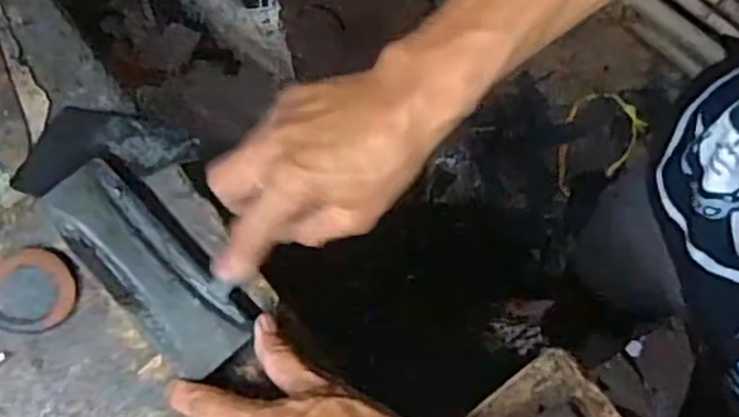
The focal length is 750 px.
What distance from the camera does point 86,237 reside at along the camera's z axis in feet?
1.50

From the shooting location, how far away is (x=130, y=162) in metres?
0.48

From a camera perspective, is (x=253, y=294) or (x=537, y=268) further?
(x=537, y=268)

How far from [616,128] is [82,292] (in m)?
1.17

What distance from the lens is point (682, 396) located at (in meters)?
1.27

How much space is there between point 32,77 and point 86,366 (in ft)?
0.67

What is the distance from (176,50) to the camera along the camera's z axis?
32.06 inches

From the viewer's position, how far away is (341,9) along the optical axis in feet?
4.83

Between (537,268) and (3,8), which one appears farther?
(537,268)

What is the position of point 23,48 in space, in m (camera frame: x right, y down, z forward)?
(-0.242, -0.112, 0.522)

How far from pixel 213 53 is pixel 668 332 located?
91.1cm

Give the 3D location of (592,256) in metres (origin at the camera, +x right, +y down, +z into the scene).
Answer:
(0.404, 0.087, 1.350)

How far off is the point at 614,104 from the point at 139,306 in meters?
1.18

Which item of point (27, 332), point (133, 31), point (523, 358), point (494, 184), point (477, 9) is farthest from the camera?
point (494, 184)

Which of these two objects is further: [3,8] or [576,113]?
[576,113]

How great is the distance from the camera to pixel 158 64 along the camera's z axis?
0.81m

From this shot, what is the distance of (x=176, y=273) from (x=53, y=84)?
6.75 inches

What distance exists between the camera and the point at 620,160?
1.41 metres

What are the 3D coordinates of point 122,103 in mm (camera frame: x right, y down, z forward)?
(-168, -71, 506)

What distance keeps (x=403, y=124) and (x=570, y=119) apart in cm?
111.3

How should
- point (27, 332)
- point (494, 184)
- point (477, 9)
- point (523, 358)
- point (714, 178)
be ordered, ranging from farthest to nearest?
1. point (494, 184)
2. point (523, 358)
3. point (714, 178)
4. point (27, 332)
5. point (477, 9)

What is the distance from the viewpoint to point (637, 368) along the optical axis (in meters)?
1.30

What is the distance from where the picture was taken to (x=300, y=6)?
1.45 m
